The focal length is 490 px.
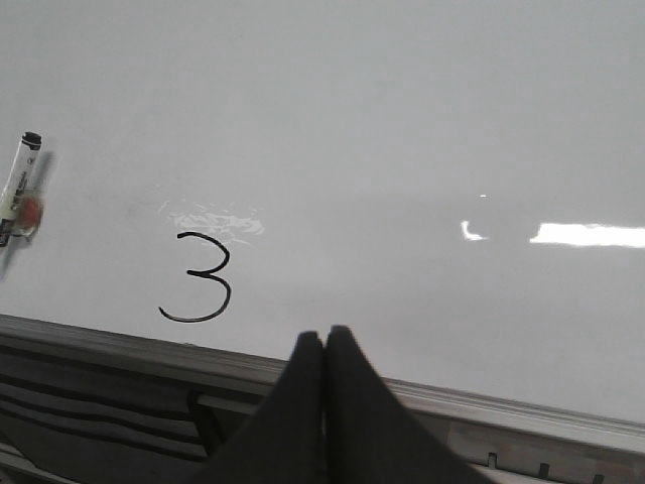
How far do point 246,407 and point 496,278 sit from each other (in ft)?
0.968

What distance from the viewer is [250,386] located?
38.4 cm

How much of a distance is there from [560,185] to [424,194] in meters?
0.082

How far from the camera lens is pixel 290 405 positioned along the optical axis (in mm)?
81

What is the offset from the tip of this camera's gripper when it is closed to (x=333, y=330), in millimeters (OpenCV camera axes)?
(4, 37, 228)

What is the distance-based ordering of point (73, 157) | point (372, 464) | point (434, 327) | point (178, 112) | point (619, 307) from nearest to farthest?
point (372, 464) < point (619, 307) < point (434, 327) < point (178, 112) < point (73, 157)

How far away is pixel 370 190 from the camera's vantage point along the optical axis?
13.62 inches

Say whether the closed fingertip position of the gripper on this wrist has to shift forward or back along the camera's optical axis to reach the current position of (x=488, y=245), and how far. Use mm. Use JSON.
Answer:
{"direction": "forward", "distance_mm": 203}

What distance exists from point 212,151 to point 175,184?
0.042m

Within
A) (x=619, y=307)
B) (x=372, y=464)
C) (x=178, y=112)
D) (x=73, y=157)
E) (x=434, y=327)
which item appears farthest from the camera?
(x=73, y=157)

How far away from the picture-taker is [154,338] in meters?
0.412

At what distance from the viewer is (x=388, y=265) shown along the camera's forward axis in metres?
0.343

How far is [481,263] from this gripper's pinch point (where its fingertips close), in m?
0.228

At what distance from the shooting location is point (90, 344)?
1.408 feet

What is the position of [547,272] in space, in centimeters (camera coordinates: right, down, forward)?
(13.8, 2.6, 30.9)

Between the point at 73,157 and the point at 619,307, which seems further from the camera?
the point at 73,157

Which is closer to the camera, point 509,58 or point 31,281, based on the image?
point 509,58

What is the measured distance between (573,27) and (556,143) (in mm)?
69

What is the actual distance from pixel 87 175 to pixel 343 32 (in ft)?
0.825

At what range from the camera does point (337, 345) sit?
103 mm

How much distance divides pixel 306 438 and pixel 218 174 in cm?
33.5

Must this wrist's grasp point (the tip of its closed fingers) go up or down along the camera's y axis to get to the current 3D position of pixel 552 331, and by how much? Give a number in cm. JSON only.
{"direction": "down", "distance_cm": 3.0}

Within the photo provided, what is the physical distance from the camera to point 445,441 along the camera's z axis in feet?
1.400

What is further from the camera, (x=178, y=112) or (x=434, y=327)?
(x=178, y=112)

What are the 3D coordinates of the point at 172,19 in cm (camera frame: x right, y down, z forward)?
(-12.2, -16.9, 39.6)

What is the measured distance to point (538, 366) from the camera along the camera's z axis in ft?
1.026

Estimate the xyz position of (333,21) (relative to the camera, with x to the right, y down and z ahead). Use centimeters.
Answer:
(0.5, -14.8, 35.0)
